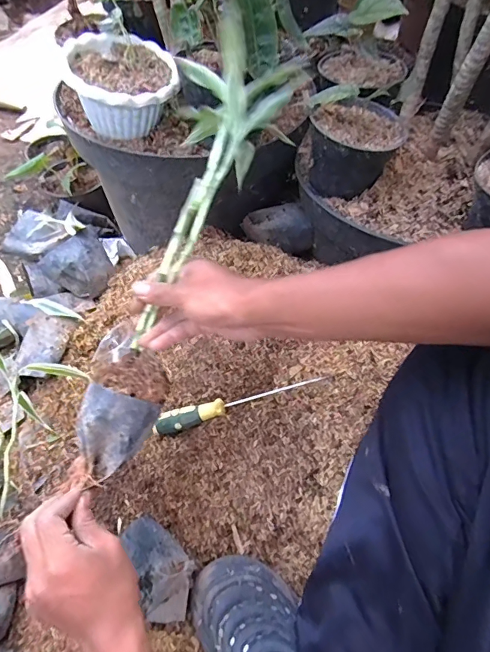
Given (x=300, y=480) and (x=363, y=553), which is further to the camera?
(x=300, y=480)

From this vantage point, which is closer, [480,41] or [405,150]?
[480,41]

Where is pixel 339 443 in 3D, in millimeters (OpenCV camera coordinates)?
(112, 140, 516)

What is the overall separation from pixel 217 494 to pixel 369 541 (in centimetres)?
20.5

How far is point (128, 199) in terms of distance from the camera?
0.66m

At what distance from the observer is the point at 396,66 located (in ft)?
2.07

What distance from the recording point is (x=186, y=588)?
18.78 inches

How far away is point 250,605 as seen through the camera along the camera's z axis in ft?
1.60

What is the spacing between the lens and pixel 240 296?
1.236 feet

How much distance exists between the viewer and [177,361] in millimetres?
642

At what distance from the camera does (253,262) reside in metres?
0.65

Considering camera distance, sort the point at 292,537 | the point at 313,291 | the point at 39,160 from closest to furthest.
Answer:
the point at 313,291, the point at 292,537, the point at 39,160

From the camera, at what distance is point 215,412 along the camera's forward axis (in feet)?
1.83

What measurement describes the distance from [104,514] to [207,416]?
17.1 cm

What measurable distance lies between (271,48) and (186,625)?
2.161ft

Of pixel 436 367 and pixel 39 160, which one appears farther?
pixel 39 160

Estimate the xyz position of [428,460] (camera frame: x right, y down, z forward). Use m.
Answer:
(0.156, 0.114, 0.366)

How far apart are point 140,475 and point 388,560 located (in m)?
0.32

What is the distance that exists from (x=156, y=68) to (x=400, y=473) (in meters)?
0.57

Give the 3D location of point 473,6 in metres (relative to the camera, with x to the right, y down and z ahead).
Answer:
(0.279, -0.389, 0.524)

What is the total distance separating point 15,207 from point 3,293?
26.7 cm

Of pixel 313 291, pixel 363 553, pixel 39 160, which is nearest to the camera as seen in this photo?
pixel 313 291

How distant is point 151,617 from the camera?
0.47 m
